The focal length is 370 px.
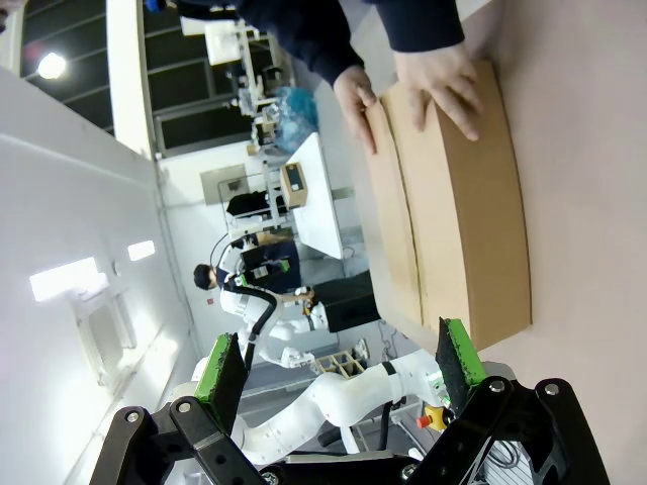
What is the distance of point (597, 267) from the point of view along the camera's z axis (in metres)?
0.31

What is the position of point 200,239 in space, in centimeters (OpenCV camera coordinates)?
(-180.6, -15.1, 519.4)

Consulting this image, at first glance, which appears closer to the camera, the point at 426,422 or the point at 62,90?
the point at 426,422

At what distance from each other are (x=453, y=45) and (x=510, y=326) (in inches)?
13.37

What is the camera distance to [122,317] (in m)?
2.72

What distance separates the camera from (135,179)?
3.99m

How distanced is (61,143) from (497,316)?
118.49 inches

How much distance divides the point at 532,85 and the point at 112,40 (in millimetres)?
5960

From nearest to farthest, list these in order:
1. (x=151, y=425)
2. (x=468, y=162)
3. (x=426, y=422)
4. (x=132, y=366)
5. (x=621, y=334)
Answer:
(x=151, y=425)
(x=621, y=334)
(x=468, y=162)
(x=426, y=422)
(x=132, y=366)

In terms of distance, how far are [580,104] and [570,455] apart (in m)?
0.35

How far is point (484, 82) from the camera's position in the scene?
15.07 inches

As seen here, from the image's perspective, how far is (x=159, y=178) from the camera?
4950 mm

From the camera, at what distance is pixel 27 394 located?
1.33 meters

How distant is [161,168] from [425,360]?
16.492 feet

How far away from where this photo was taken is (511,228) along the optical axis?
0.41 m

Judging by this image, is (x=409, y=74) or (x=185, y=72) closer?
(x=409, y=74)

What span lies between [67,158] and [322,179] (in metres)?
2.19

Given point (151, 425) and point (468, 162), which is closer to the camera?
point (151, 425)

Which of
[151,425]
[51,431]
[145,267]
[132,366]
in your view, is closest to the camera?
[151,425]

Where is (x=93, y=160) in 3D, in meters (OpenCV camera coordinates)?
(-2.099, -0.821, 2.829)

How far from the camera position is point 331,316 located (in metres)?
3.01

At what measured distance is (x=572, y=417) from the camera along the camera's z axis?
0.249 ft

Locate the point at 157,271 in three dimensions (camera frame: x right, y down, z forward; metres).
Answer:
(-2.003, 0.253, 4.116)
